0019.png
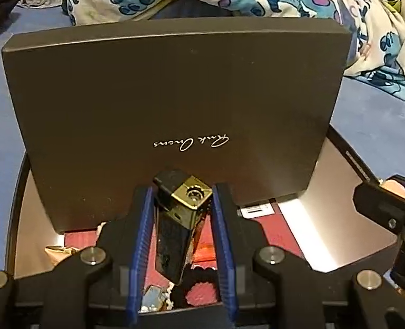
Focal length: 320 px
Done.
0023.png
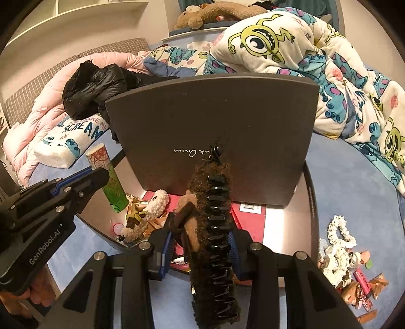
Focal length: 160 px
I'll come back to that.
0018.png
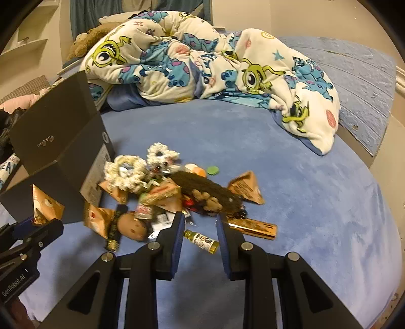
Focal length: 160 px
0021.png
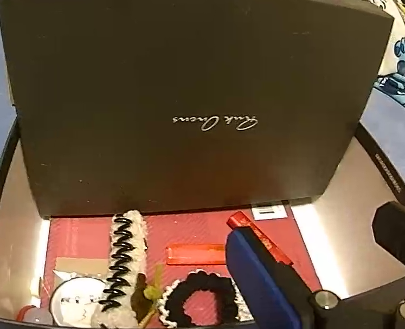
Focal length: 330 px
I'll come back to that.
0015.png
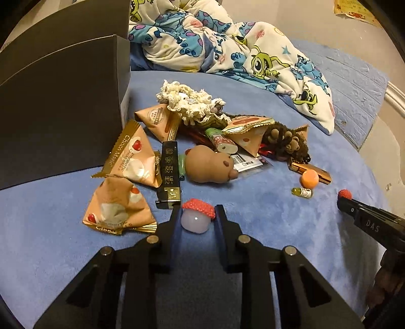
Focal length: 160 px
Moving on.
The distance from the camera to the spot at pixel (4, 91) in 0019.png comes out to 525 millimetres.
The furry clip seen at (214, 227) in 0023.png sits 89 millimetres from the camera.
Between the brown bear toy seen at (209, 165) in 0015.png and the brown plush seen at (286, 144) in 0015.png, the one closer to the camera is the brown bear toy.
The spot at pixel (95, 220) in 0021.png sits 302 millimetres from the camera.
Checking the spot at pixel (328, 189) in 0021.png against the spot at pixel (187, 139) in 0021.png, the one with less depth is the spot at pixel (187, 139) in 0021.png.
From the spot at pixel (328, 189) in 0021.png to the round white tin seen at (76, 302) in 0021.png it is 284 millimetres.
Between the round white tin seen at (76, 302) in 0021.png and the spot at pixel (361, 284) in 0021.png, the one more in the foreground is the round white tin seen at (76, 302) in 0021.png.
